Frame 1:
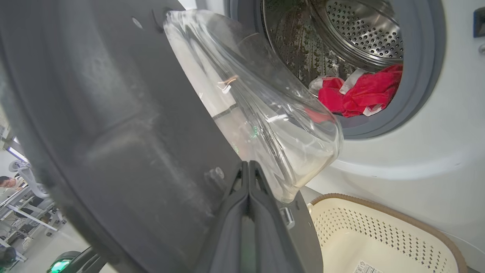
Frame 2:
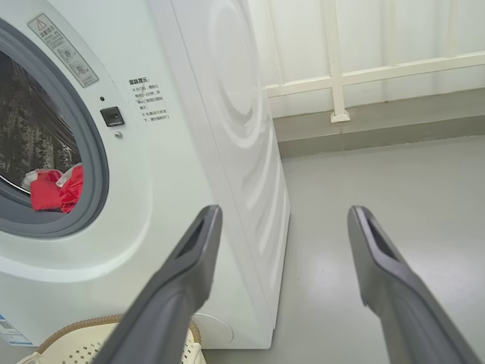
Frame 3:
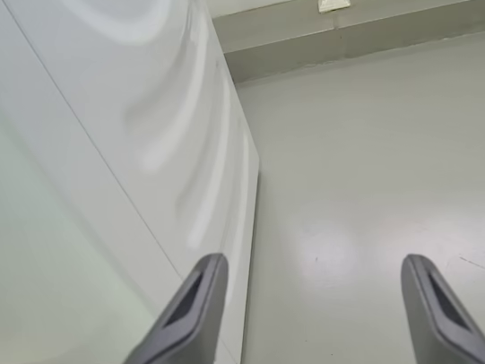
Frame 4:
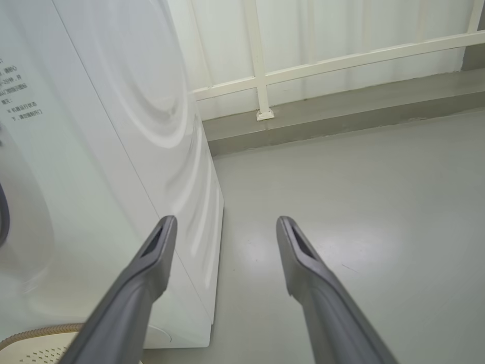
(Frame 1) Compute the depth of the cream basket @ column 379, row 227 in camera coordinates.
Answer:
The distance between the camera and the cream basket @ column 379, row 227 comes out to 412 millimetres.
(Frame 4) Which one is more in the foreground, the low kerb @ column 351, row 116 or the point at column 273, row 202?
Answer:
Weighing the low kerb @ column 351, row 116 against the point at column 273, row 202 for camera distance, the nearer is the point at column 273, row 202.
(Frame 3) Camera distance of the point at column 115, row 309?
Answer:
The image puts the point at column 115, row 309 at a depth of 332 millimetres.
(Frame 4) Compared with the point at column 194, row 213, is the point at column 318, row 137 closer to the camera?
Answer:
no
